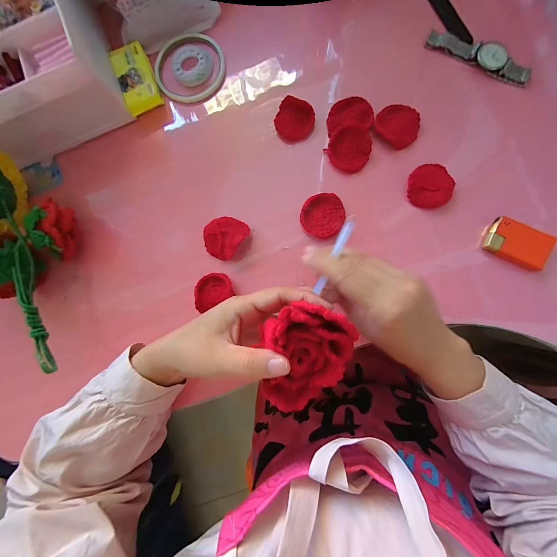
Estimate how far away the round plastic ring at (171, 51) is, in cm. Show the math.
Endpoints: (154, 69), (226, 69)
Real size ~ 8.9 cm
Size in the image = 226 - 154 = 72 px
Focal length ~ 270 px
Distance = focal length * real size / size in the image = 270 * 8.9 / 72 = 33.4 cm
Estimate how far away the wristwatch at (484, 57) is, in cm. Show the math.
Endpoints: (431, 31), (531, 75)
Real size ~ 12.2 cm
Size in the image = sqrt((531 - 431)**2 + (75 - 31)**2) = 109 px
Distance = focal length * real size / size in the image = 270 * 12.2 / 109 = 30.2 cm
